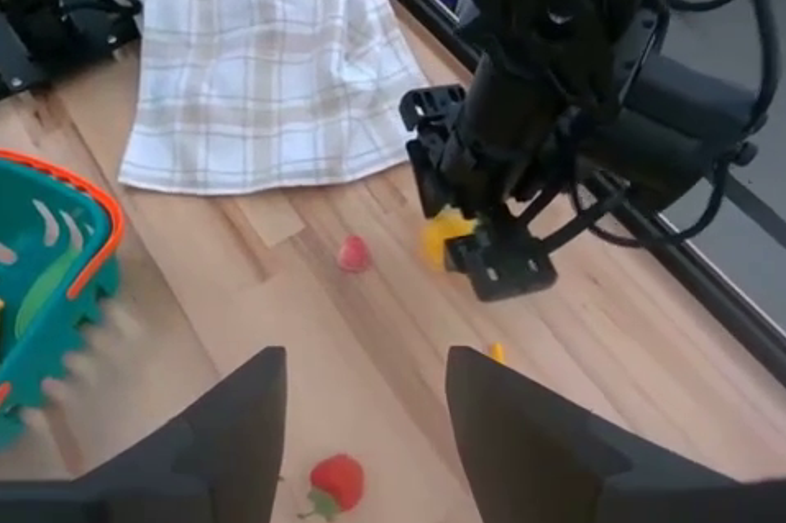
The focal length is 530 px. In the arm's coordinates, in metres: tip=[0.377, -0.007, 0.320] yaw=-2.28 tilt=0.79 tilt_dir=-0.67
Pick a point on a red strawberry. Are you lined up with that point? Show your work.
Red strawberry: at (337, 474)
Spot straight below the gripper: (355, 471)
Gap right in the picture ≈ -0.014 m
Gap up in the picture ≈ -0.003 m
Picture right, in the arm's axes = (cos(yaw), sin(yaw)) = (cos(-2.28), sin(-2.28)) = (-0.651, -0.759)
Picture up, in the arm's axes = (-sin(yaw), cos(yaw)) = (0.759, -0.651)
Move = gap right · picture right + gap up · picture up = -0.014 · (-0.651, -0.759) + (-0.003) · (0.759, -0.651) = (0.007, 0.013) m
New position = tip + move = (0.377, -0.007) + (0.007, 0.013) = (0.384, 0.006) m
Distance to move = √(0.007² + 0.013²) = 0.015 m
Lined up (within 0.02 m)? 0.015 < 0.02, so yes
